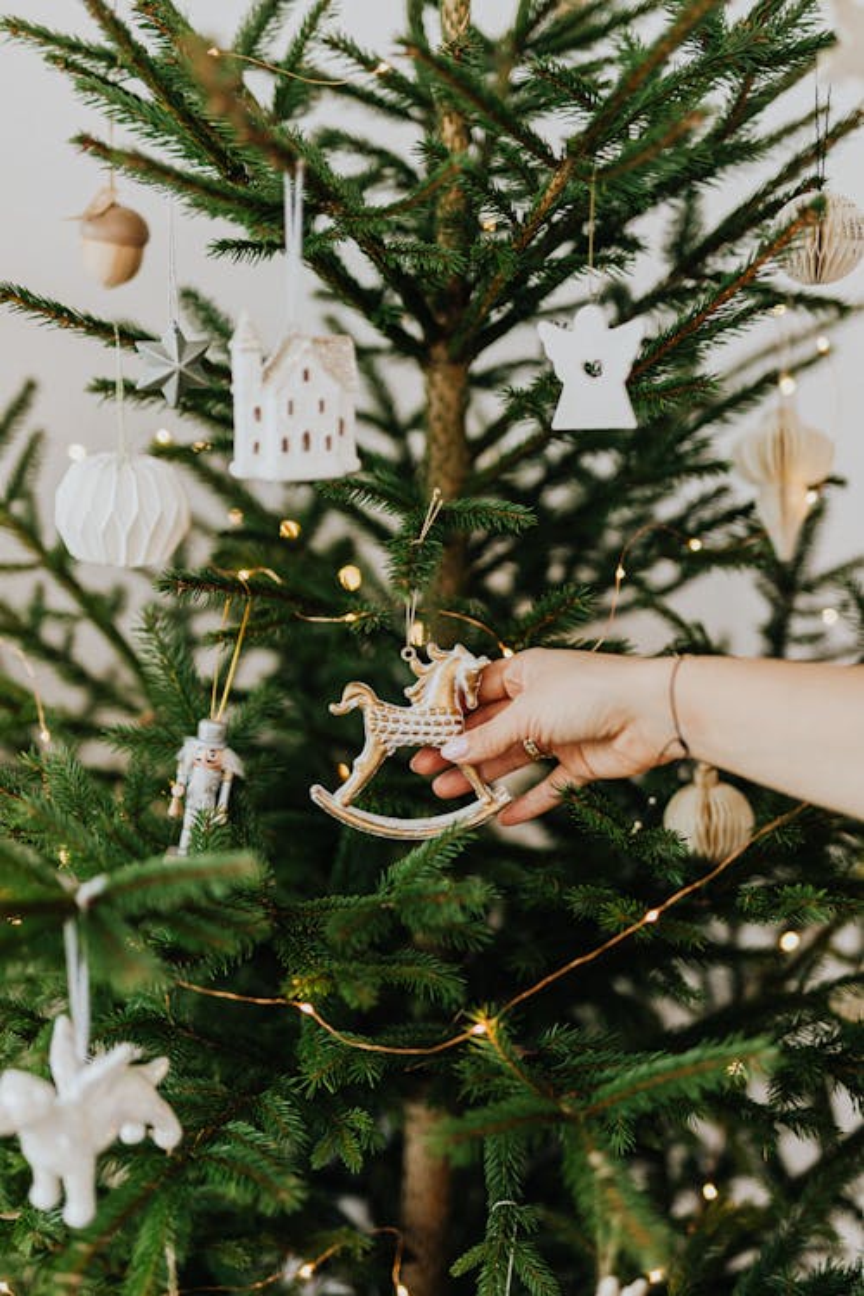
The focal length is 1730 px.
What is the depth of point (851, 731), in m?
0.871
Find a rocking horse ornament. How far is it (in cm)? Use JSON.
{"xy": [413, 730], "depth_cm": 94.2}
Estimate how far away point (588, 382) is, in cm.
91.6
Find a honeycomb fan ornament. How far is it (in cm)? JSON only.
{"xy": [785, 472], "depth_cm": 99.2}
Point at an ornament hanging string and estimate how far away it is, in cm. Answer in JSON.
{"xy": [415, 593], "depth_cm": 93.8}
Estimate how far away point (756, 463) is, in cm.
100.0
